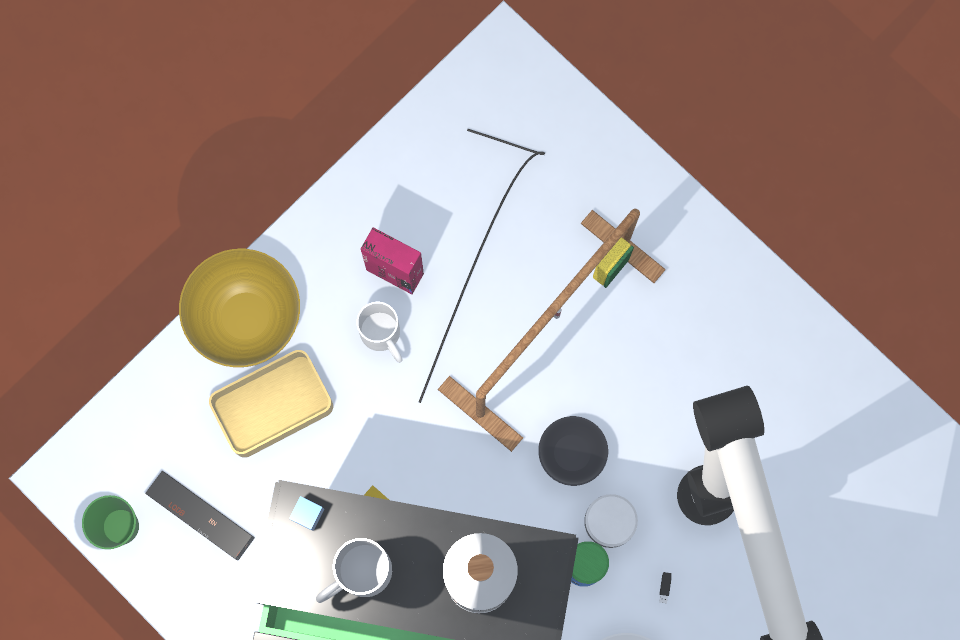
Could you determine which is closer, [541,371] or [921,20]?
[541,371]

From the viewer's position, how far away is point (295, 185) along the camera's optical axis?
3637mm

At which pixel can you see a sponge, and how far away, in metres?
(613, 262), 2.785 metres

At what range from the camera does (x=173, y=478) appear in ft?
9.34

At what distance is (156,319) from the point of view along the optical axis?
358.2cm

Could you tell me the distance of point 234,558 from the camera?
2.80 metres

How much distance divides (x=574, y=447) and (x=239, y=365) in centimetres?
56.5

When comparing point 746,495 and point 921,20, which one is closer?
point 746,495

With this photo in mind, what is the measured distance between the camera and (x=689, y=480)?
2721 mm

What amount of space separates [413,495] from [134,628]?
35.25 inches

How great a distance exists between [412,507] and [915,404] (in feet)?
3.32

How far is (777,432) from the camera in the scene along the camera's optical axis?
2.88 meters

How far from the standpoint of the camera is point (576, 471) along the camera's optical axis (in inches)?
112.79

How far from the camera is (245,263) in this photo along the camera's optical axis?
2895 millimetres

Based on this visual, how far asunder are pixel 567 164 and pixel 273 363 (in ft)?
1.98

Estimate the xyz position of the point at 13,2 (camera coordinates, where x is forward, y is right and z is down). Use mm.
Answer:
(3710, -993, -676)

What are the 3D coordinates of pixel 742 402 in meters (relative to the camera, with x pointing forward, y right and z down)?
(2.435, 0.367, 0.115)

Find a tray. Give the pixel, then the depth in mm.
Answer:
(271,403), 2886 mm
